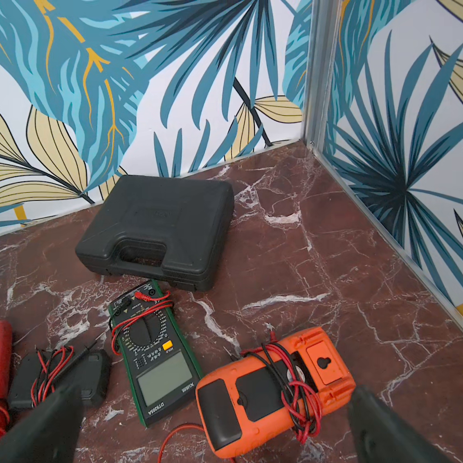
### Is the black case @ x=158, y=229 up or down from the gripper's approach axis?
down

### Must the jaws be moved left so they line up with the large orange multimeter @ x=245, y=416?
no

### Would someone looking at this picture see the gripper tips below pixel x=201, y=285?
yes

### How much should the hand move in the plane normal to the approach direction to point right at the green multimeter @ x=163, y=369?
6.1 centimeters to the left, 20.5 centimeters down

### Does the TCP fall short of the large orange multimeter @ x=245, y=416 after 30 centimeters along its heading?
no

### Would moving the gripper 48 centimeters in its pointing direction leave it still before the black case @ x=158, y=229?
no

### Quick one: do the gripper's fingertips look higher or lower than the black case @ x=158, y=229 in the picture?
lower

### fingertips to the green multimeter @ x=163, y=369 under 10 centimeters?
no

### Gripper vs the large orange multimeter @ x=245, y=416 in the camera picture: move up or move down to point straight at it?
down

